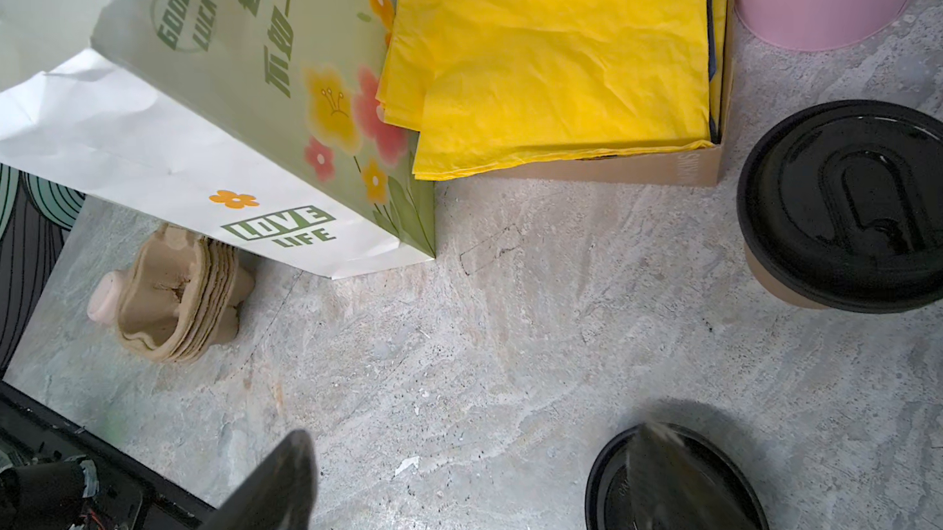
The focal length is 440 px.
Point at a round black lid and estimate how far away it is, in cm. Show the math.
Pixel: (866, 199)
Opposite edges: (870, 100), (870, 312)
Apparent size = 312 - 100 = 212 px
Actual size ≈ 8.5 cm
Depth = focal length * actual size / apparent size = 440 * 8.5 / 212 = 17.6 cm
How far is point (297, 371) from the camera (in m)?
0.392
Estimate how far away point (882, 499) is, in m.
0.222
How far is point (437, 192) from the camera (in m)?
0.393
